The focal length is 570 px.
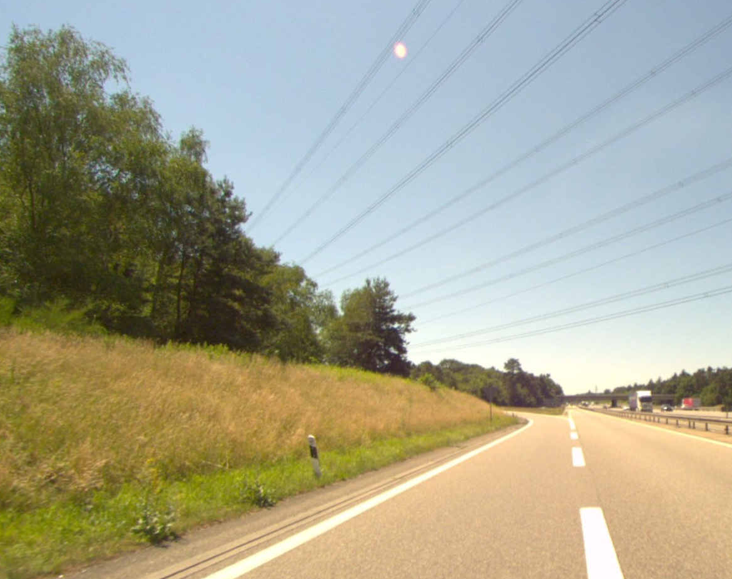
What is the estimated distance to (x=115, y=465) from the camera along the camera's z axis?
10.1 meters

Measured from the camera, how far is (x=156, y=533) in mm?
7396

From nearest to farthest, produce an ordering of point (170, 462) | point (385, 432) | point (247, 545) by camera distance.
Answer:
point (247, 545), point (170, 462), point (385, 432)

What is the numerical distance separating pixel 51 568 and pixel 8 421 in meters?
4.90

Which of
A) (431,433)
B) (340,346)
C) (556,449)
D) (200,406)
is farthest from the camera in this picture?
(340,346)

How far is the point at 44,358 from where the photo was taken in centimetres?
1453

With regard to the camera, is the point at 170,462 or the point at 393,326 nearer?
the point at 170,462

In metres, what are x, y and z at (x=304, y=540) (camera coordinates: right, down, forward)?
(-0.80, 3.22, 7.44)

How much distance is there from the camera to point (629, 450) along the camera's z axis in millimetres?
17232

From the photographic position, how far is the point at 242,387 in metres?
19.0

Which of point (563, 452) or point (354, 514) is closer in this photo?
point (354, 514)

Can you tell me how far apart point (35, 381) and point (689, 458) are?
15225mm

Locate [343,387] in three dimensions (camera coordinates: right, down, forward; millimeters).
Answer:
(-873, 4514, 27421)

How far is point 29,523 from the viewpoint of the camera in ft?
26.4

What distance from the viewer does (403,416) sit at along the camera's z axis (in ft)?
89.6

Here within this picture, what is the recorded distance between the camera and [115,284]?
25388 mm

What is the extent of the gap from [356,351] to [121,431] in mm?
51218

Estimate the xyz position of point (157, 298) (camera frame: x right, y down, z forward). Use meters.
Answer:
(-9.45, 0.78, 32.20)

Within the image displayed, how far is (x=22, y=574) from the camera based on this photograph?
6.18 m

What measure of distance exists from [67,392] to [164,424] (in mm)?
1665

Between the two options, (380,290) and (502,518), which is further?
(380,290)

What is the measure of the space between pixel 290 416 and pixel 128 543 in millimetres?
10607

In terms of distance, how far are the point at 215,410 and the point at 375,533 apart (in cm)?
878
